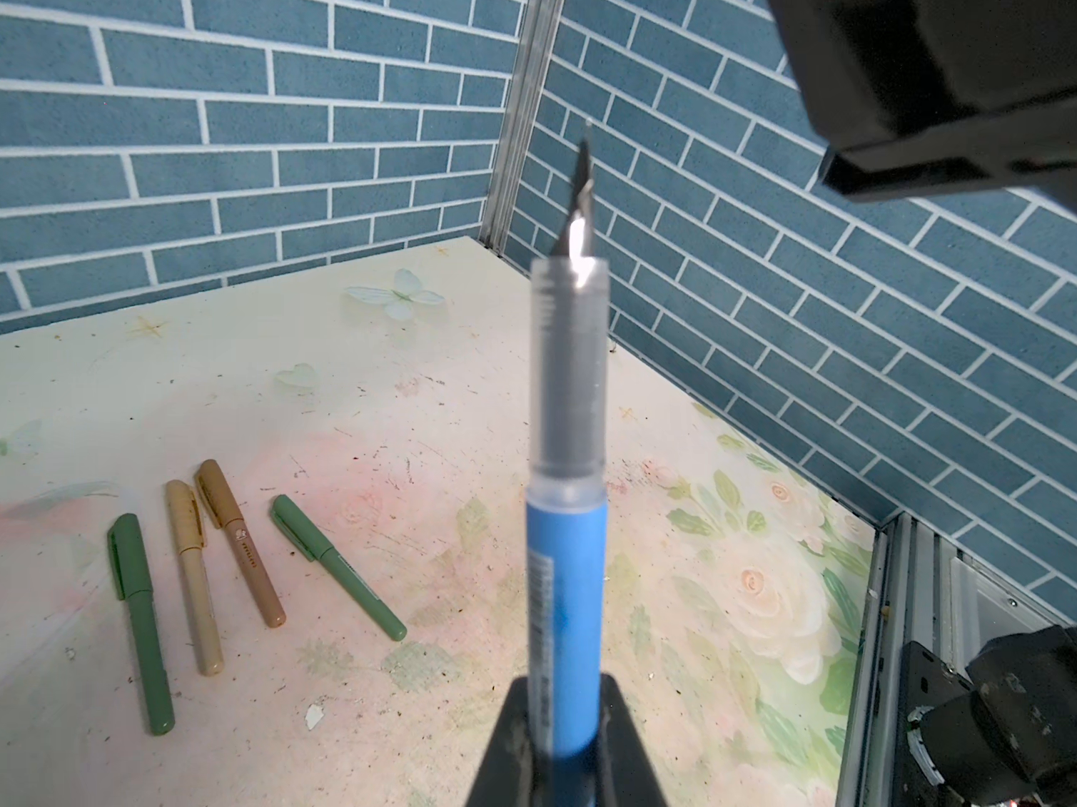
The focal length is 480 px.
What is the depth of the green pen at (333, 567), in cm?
35.0
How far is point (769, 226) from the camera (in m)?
0.60
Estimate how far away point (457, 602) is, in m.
0.36
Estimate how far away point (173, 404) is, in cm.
40.1
